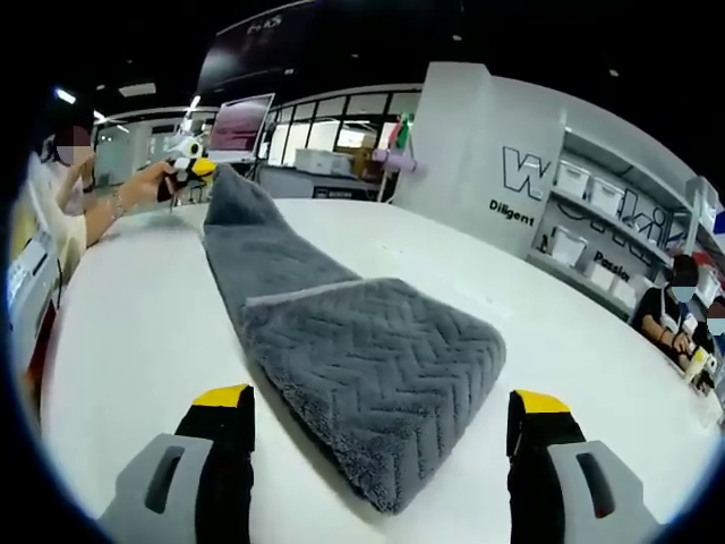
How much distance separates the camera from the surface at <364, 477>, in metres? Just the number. 0.083
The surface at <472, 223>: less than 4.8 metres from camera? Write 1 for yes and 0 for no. 1
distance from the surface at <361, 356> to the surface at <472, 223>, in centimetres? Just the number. 266.2
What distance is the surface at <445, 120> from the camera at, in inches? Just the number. 87.9
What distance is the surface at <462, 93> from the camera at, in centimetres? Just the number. 200.7
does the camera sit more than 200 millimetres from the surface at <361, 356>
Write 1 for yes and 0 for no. 0
